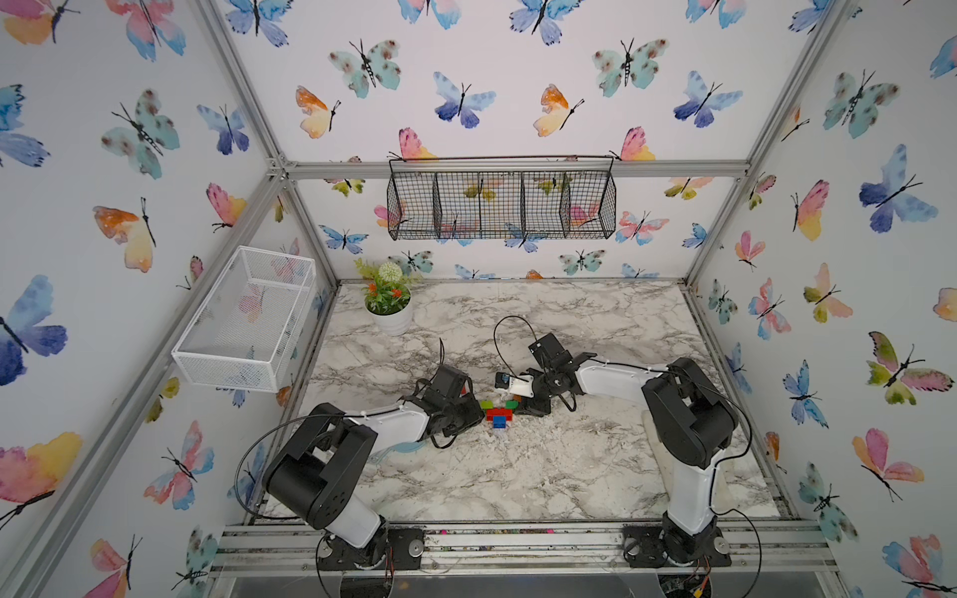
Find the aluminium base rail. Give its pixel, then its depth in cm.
(765, 546), 77.0 cm
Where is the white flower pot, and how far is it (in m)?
(393, 323), 1.046 m
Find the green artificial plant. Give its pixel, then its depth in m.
(387, 291), 0.988 m
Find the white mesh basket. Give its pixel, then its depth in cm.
(251, 320), 88.4 cm
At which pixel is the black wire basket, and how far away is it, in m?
(507, 196), 0.990 m
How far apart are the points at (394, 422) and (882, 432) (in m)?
0.822
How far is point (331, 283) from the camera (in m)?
1.244
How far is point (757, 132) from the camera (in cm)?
90.9
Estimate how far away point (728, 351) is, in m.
1.089
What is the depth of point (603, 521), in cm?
80.0
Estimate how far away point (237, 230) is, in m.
0.788
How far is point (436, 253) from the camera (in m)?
1.201
